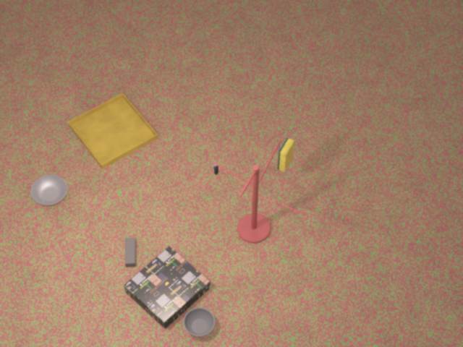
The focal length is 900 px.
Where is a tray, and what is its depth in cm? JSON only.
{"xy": [112, 130], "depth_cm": 317.3}
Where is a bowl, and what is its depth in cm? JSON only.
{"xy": [49, 189], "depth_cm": 302.8}
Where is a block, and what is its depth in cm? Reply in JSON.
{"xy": [130, 252], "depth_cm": 286.5}
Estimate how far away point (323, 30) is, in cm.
345.4
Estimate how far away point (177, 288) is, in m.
2.76
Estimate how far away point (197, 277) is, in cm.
278.5
